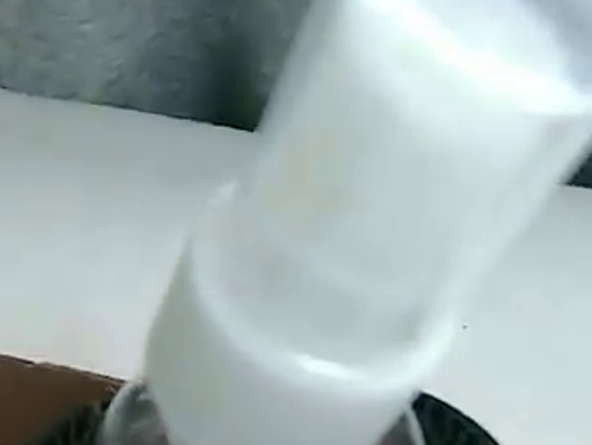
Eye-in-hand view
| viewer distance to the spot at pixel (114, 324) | 0.229 meters |
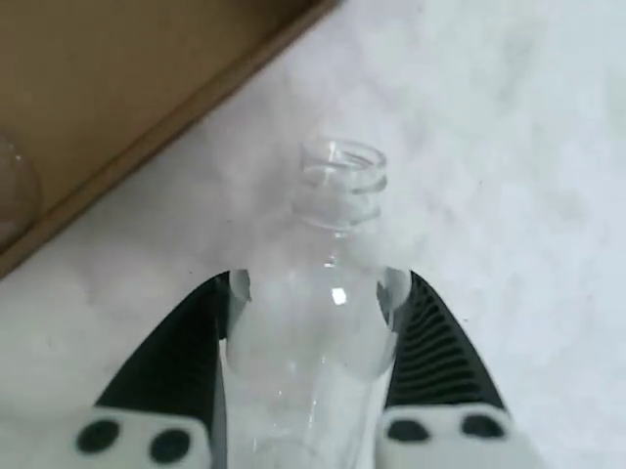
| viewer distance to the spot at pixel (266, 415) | 0.155 meters |
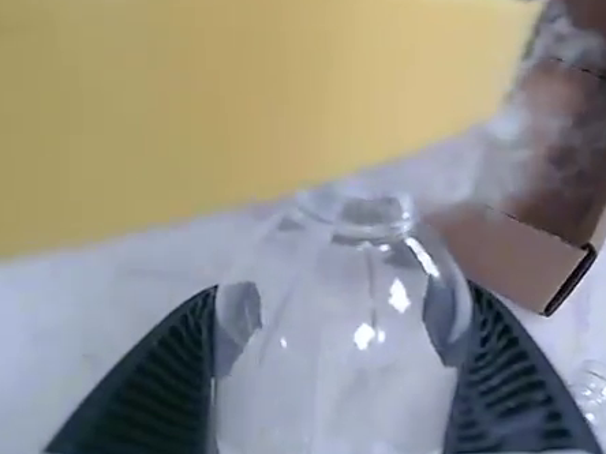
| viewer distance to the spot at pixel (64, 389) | 0.235 meters |
